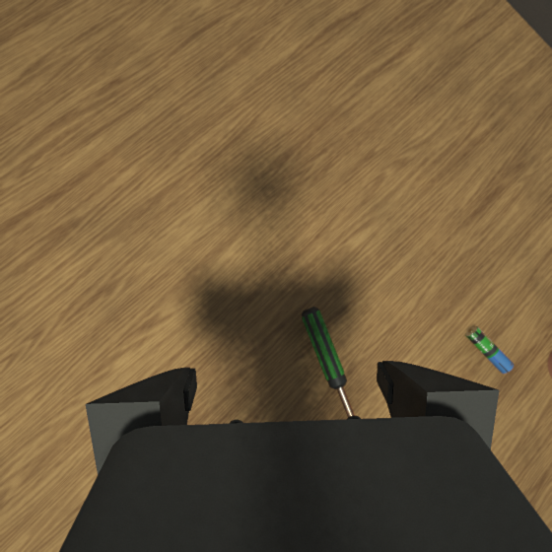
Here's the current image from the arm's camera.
up or down, tool frame, gripper line to the spot at pixel (82, 452), how far
Measure in m. Round it. Just the number. Positive means down. Answer: 0.14
if the hand moves 0.4 m straight ahead, does it still fall short of the battery Answer: No.
What tool-frame translation puts the tip on the spot at pixel (42, 18) in m? Round it. Just the number. Count right and down and forward as positive. Answer: -0.21, -0.21, 0.30
